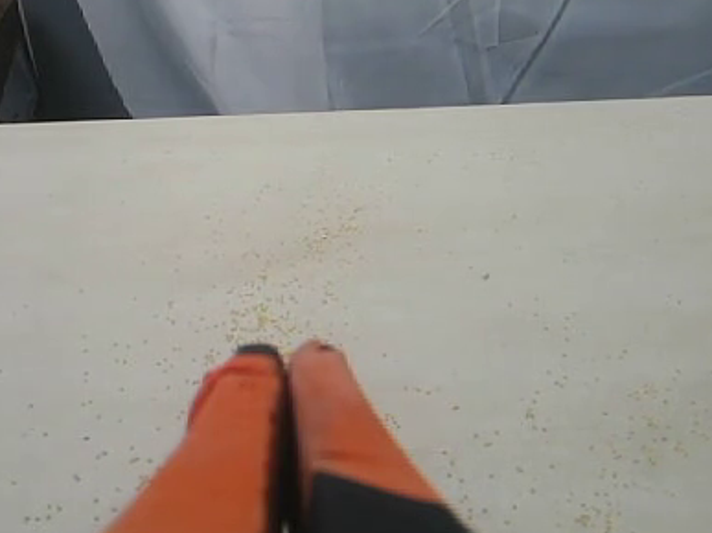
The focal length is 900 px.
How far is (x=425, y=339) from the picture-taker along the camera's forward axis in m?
0.47

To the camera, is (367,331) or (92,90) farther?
(92,90)

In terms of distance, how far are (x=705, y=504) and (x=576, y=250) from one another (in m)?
0.18

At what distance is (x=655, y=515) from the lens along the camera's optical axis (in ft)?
1.24

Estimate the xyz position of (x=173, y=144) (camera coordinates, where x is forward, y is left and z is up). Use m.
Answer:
(0.690, 0.141, 0.094)

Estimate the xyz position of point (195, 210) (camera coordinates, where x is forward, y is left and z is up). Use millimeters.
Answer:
(600, 107, 37)

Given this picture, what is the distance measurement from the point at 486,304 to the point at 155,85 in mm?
571

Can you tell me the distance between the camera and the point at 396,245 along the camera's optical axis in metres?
0.55

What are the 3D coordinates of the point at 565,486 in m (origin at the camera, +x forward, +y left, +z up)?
(0.391, -0.084, -0.088)

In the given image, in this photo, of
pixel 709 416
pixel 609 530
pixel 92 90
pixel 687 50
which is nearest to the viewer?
pixel 609 530

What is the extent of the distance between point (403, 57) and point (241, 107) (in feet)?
0.57

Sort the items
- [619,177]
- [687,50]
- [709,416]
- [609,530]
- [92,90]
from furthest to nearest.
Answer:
[92,90]
[687,50]
[619,177]
[709,416]
[609,530]

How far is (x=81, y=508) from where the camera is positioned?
1.266ft

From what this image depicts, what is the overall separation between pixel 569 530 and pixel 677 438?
73mm

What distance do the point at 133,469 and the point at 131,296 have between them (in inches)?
5.32

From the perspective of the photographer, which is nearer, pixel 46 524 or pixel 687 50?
pixel 46 524

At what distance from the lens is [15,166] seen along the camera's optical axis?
66.9 cm

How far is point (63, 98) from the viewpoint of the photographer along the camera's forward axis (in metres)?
1.08

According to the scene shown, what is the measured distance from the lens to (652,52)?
881mm

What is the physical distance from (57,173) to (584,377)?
1.331ft

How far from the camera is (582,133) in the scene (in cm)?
67.2

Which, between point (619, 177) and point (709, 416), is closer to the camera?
point (709, 416)

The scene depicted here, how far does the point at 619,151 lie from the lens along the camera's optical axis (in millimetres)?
644
